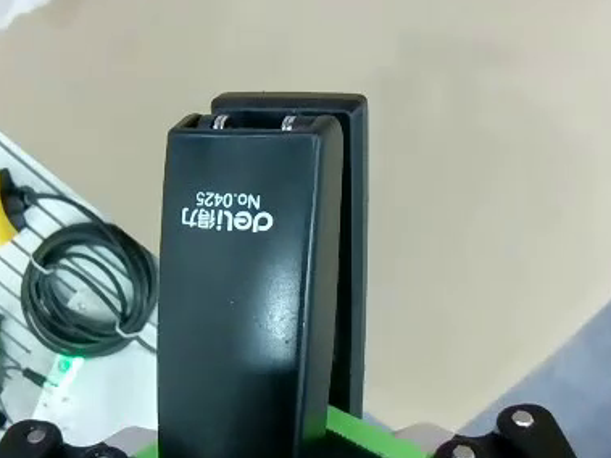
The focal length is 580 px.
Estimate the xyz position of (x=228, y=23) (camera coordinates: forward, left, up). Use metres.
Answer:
(0.387, 0.052, 0.143)

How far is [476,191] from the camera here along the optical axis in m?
0.430

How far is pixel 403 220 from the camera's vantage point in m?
0.440

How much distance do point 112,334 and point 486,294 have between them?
394 millimetres

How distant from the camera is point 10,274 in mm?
624

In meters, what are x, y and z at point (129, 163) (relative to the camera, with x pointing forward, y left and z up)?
(0.428, 0.133, 0.049)

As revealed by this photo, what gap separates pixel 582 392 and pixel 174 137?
183.4 centimetres

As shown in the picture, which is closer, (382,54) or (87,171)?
(382,54)

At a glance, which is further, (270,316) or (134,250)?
(134,250)

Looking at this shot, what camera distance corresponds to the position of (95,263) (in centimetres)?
59.6

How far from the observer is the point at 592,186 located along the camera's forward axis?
0.425m

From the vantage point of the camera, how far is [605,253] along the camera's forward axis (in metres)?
0.447

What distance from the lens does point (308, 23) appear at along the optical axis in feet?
1.265

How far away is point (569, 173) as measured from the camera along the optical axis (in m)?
0.422

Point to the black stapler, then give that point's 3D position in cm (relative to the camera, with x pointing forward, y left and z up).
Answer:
[258, 336], at (8.8, 0.7, -1.6)

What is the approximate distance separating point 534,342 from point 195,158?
0.463 metres

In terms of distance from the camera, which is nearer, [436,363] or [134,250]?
[436,363]

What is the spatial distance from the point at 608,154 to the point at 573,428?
61.41 inches
